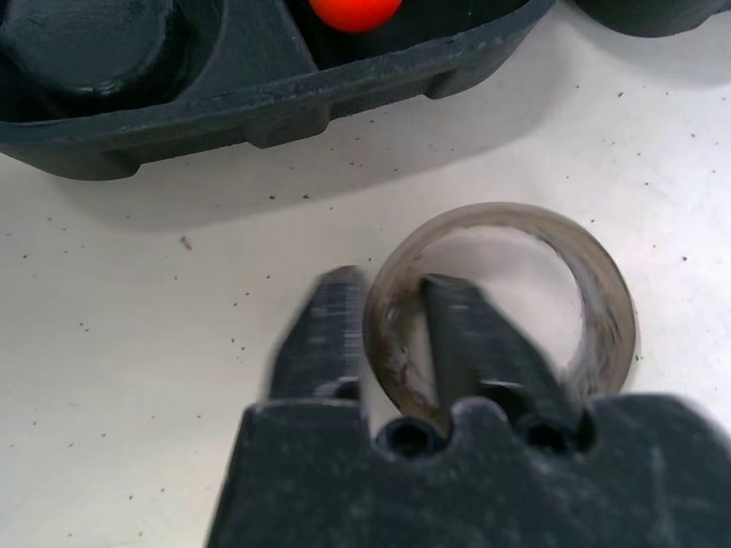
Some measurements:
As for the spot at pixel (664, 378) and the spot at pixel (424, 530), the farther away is the spot at pixel (664, 378).
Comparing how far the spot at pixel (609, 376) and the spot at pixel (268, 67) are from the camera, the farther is the spot at pixel (609, 376).
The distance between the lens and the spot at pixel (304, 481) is five centimetres.
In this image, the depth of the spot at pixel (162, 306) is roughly eleven centimetres.
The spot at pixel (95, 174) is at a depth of ten centimetres.
